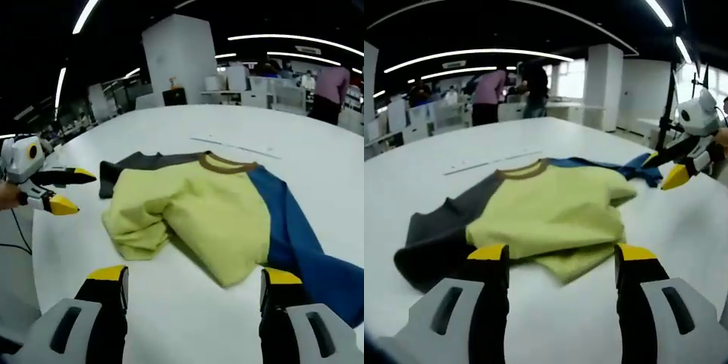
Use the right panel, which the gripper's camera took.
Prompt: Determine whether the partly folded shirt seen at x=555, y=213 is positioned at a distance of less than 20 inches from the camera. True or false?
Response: True.

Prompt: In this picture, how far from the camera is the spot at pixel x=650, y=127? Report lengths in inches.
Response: 67 inches.

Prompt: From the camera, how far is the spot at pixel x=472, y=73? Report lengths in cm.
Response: 447 centimetres.

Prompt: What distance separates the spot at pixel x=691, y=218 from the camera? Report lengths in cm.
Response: 21 centimetres.

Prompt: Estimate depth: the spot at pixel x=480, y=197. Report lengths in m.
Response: 0.28 metres.

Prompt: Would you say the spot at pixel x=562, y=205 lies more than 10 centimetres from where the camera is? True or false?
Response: True.

